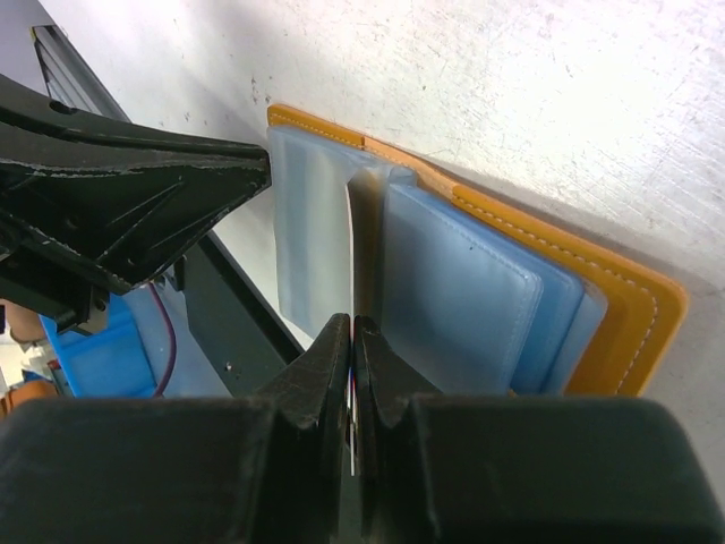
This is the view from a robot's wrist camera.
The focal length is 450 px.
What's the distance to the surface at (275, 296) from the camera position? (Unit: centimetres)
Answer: approximately 25.4 centimeters
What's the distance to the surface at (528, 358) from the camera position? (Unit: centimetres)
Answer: approximately 11.1 centimeters
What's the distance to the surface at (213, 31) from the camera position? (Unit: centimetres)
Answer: approximately 20.1 centimeters
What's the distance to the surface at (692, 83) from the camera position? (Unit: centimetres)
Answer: approximately 7.7 centimeters
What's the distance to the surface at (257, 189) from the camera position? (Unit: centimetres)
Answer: approximately 19.5 centimeters
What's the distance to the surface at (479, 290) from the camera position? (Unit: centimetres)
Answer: approximately 11.2 centimeters
